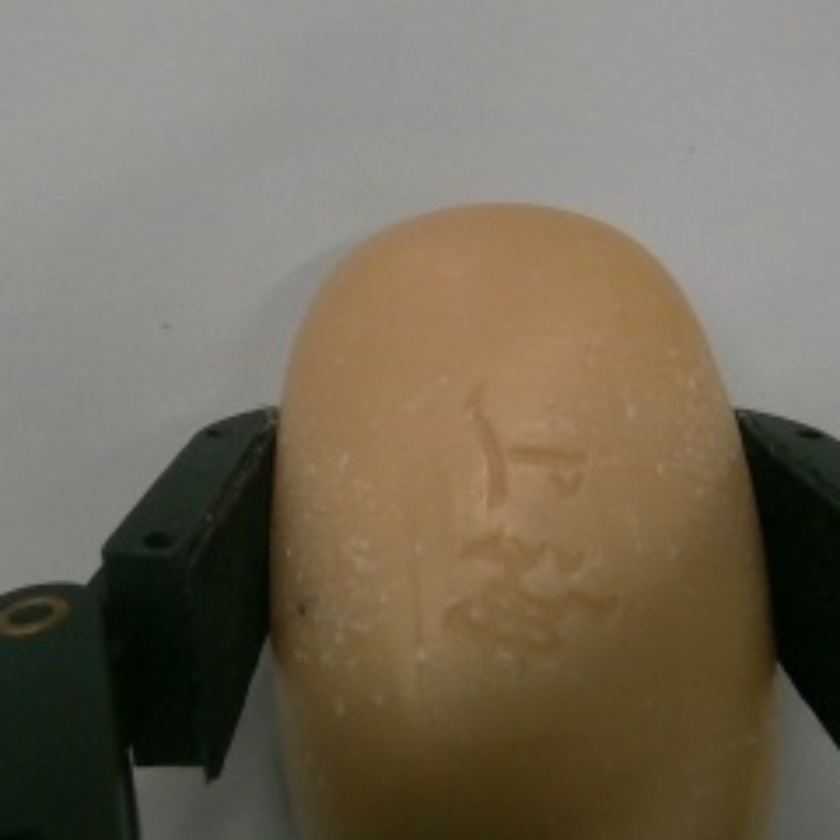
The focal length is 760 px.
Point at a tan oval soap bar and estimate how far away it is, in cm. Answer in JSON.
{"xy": [523, 645], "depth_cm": 6.7}
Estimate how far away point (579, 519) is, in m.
0.071
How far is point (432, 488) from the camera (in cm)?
7.3
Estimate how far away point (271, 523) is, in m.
0.084
